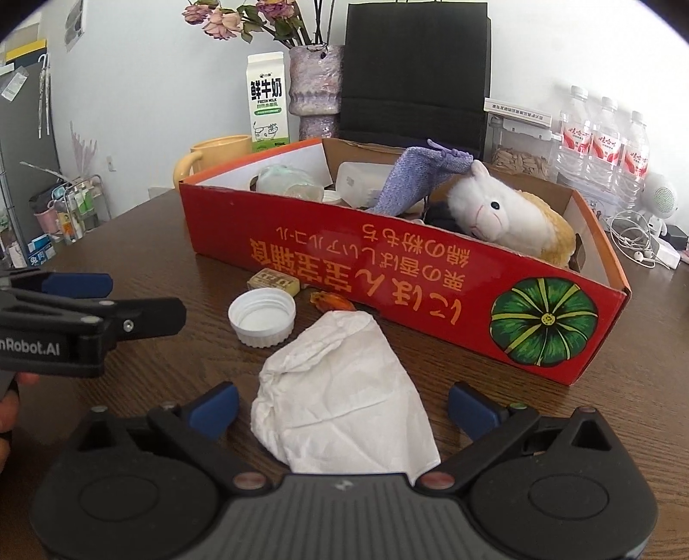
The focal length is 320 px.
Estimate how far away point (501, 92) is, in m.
0.436
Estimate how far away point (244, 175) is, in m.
0.292
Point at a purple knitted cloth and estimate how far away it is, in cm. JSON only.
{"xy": [413, 181], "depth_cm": 22.9}
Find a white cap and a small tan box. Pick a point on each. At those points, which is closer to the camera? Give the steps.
White cap: pixel (261, 316), depth ≈ 18.9 cm
Small tan box: pixel (273, 280), depth ≈ 21.6 cm
Comparison: 18.9 < 21.6
Closer: white cap
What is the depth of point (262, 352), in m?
0.180
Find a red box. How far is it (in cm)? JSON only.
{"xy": [400, 275], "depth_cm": 17.6}
